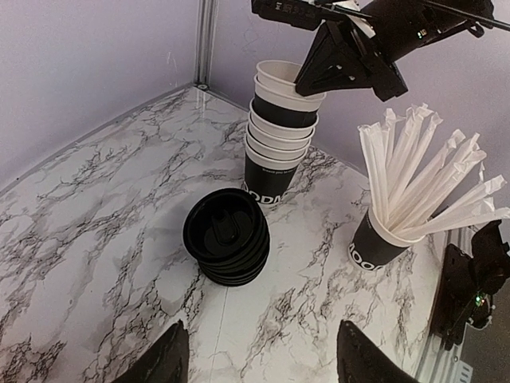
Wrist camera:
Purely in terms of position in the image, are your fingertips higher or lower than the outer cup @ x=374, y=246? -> lower
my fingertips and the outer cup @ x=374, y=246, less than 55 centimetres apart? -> yep
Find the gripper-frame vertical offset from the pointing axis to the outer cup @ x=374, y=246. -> down 10.5 centimetres
